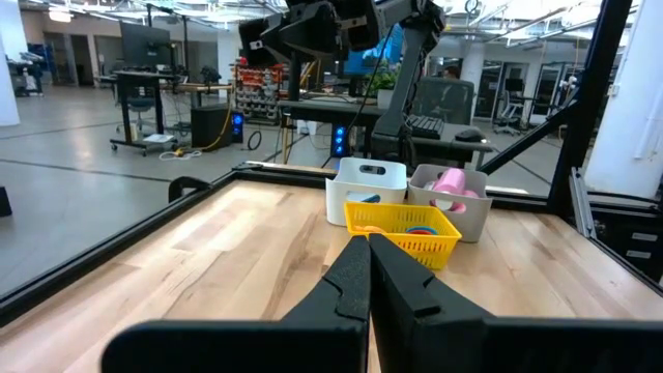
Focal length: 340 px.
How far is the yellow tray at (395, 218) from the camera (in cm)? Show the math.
Actual size ≈ 17.1 cm
Edge pixels: (349, 202), (454, 247)
Size in pixels = √((454 - 349)² + (247 - 202)²) = 114 px
Depth = focal length · actual size / size in pixels = 340 · 17.1 / 114 = 51.0 cm
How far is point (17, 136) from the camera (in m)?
3.956
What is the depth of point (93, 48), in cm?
471.0
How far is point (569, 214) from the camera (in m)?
0.692
